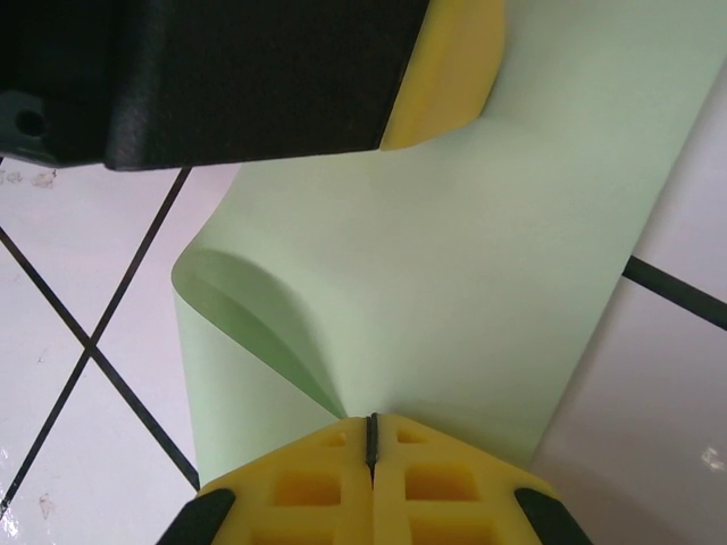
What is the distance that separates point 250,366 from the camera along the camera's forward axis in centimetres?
11.5

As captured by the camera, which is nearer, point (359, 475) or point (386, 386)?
point (359, 475)

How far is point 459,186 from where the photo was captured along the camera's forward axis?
96 mm

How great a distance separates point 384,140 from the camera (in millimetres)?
65

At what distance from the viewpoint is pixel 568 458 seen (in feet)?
0.266

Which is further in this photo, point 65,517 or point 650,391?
point 65,517

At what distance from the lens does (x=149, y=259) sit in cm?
13.6

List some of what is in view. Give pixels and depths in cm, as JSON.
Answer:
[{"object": "sheet", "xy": [476, 250], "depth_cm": 9.3}]

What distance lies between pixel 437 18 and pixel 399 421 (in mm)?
67

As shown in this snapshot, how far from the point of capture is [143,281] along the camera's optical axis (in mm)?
136

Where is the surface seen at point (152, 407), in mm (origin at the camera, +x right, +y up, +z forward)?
(-60, -37, 128)

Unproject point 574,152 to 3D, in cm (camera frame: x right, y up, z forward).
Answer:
(4.1, 2.4, 8.7)

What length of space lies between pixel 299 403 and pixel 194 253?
0.176 ft

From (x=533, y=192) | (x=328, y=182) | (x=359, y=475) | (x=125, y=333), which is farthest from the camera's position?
(x=125, y=333)

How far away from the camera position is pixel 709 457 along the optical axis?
7.2 cm

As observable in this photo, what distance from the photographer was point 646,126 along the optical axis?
82 mm

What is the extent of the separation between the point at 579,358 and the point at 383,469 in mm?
42

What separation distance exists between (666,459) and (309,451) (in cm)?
6.0
